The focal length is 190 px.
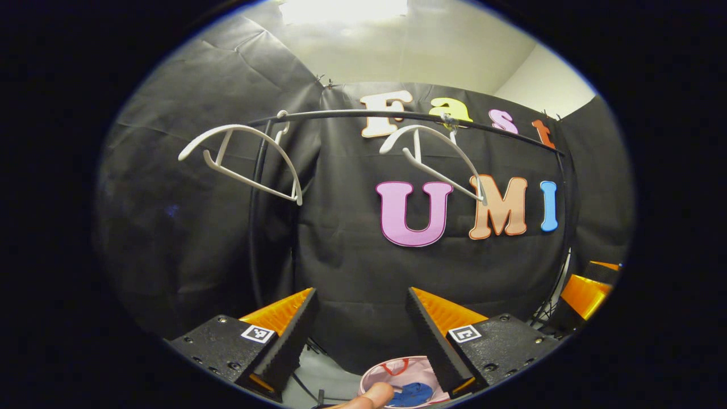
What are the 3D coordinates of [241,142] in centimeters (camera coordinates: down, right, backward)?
(-20.3, -34.0, -39.5)

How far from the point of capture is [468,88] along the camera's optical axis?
0.906 m

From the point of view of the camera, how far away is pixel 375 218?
27.79 inches

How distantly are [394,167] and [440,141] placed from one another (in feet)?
0.836

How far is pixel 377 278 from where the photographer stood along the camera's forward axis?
66.4 cm

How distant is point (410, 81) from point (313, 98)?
63.4 centimetres

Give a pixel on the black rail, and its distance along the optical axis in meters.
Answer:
(341, 113), 0.299 meters

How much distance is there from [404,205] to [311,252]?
42.9cm

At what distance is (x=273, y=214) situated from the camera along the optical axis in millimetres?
548

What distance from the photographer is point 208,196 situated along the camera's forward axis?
1.001ft

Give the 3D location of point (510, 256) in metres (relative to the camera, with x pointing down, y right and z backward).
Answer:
(0.249, 0.652, -0.576)

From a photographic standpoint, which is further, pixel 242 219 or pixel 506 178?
pixel 506 178

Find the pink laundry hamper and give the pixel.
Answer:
(379, 370)

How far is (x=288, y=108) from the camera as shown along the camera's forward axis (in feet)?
1.941

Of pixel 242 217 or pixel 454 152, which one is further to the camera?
pixel 454 152

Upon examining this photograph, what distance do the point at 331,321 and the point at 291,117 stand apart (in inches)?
33.53

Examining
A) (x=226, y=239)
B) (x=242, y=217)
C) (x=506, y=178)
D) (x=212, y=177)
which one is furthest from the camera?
(x=506, y=178)

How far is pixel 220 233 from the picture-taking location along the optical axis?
1.106ft

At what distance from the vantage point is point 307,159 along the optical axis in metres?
0.693
